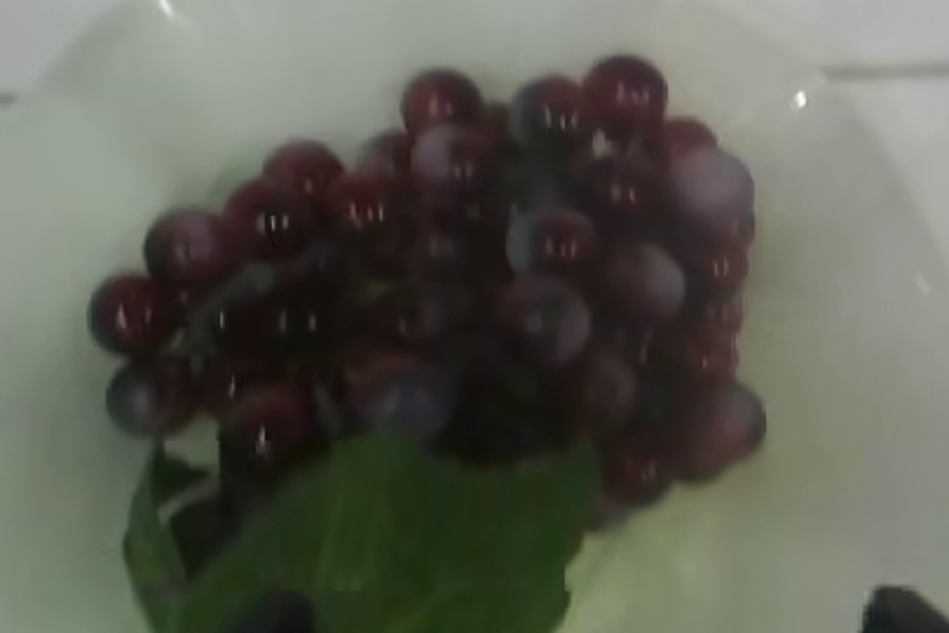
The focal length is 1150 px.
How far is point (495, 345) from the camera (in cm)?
24.5
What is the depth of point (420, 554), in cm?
19.1
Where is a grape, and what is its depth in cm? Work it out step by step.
Pixel: (134, 310)
Edges: (132, 273), (132, 355)
Span in pixels = 355 - 273 = 82 px
True span ≈ 1.8 cm
Distance = focal length × true span / span in pixels = 1150 × 1.8 / 82 = 25.2 cm
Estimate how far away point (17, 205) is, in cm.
26.2
